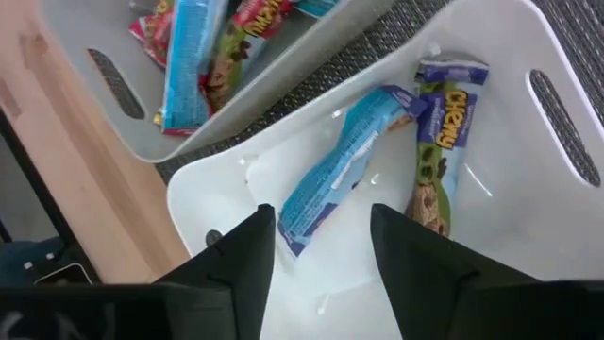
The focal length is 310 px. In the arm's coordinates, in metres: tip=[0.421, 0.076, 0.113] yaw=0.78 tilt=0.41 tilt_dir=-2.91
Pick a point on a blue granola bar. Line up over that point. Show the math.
Blue granola bar: at (350, 161)
Spot straight below the gripper: (372, 172)
Offset right in the picture ≈ -0.009 m
Offset up in the picture ≈ 0.011 m
Picture right, in the arm's axes = (cos(yaw), sin(yaw)) = (cos(0.78), sin(0.78)) = (0.711, 0.703)
Picture up, in the arm's axes = (-sin(yaw), cos(yaw)) = (-0.703, 0.711)
Move = offset right · picture right + offset up · picture up = -0.009 · (0.711, 0.703) + 0.011 · (-0.703, 0.711) = (-0.014, 0.001) m
Target = tip + move = (0.421, 0.076) + (-0.014, 0.001) = (0.407, 0.077) m
Distance to move = √((-0.014)² + 0.001²) = 0.014 m
Lined up already (within 0.02 m)? 0.014 < 0.02, so yes
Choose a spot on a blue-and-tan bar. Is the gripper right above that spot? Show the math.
Blue-and-tan bar: at (332, 176)
Spot straight below the gripper: (372, 172)
Offset right in the picture ≈ -0.020 m
Offset up in the picture ≈ 0.001 m
Picture right, in the arm's axes = (cos(yaw), sin(yaw)) = (cos(0.78), sin(0.78)) = (0.711, 0.703)
Picture up, in the arm's axes = (-sin(yaw), cos(yaw)) = (-0.703, 0.711)
Move = offset right · picture right + offset up · picture up = -0.020 · (0.711, 0.703) + 0.001 · (-0.703, 0.711) = (-0.015, -0.013) m
Target = tip + move = (0.421, 0.076) + (-0.015, -0.013) = (0.406, 0.063) m
Distance to move = √((-0.015)² + (-0.013)²) = 0.01985 m
Lined up (within 0.02 m)? 0.01985 < 0.02, so yes
